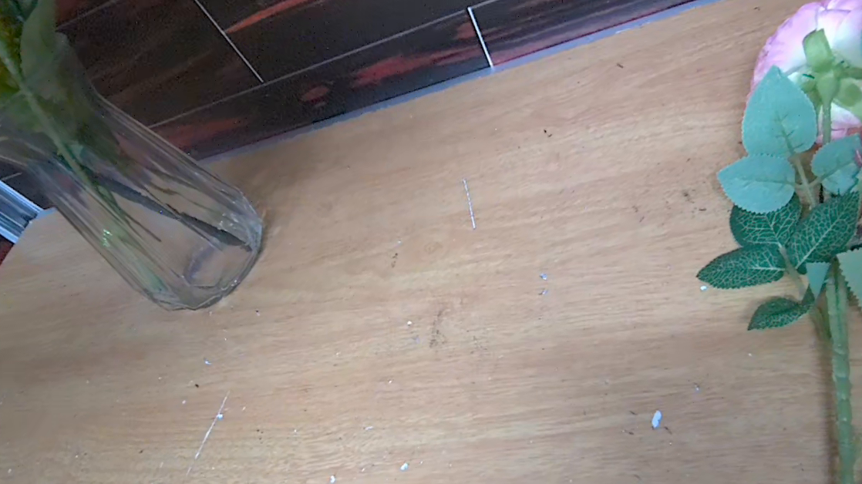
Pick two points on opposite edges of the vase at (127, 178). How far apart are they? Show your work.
Physical size ≈ 8.5 cm
Endpoints: (79, 233), (162, 138)
Size in the image = sqrt((162 - 79)^2 + (233 - 138)^2) = 126 px
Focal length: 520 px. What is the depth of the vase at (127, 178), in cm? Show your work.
Depth = focal length * physical size / size in the image = 520 * 8.5 / 126 = 35.1 cm
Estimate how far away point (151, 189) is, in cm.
37.2
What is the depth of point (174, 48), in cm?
49.1
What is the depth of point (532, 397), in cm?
28.5
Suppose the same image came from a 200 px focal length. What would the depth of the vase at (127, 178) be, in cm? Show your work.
Depth = focal length * physical size / size in the image = 200 * 8.5 / 126 = 13.5 cm
